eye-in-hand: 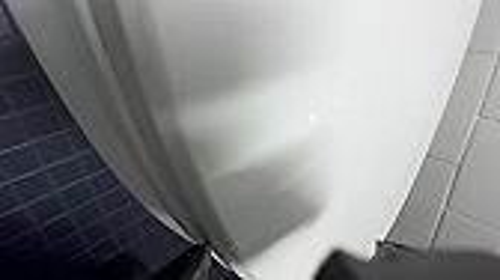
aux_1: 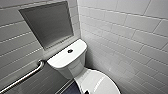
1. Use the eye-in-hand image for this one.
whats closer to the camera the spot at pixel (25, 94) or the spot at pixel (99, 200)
That's the spot at pixel (25, 94).
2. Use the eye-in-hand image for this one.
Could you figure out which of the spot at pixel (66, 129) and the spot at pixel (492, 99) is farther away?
Looks like the spot at pixel (66, 129).
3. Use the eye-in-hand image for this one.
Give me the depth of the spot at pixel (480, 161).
Roughly 37.5 centimetres.
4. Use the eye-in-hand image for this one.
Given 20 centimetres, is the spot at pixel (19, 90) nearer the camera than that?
No.
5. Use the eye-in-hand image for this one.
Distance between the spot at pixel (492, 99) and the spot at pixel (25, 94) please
~68.9 centimetres
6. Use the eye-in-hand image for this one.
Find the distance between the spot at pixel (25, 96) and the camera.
Maybe 41.8 centimetres.
